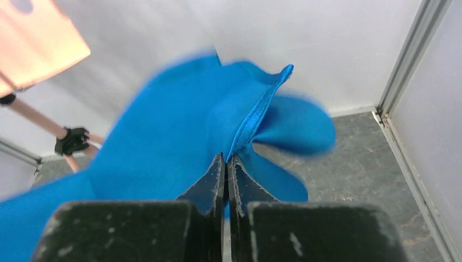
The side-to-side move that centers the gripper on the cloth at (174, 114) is 5.0 centimetres to the left.
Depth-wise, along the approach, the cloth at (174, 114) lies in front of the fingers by 6.8 centimetres.
